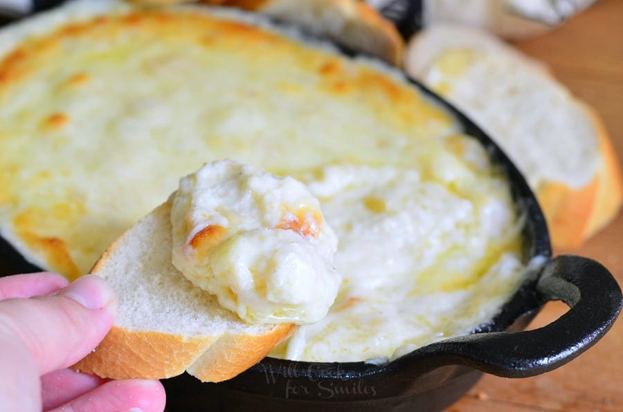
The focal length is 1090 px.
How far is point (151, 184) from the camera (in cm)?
37.6
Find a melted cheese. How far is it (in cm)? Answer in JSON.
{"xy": [254, 243], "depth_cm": 29.4}
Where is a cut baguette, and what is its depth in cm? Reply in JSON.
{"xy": [169, 316], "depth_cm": 30.3}
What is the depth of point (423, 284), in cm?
35.1
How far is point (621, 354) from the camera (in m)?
0.397
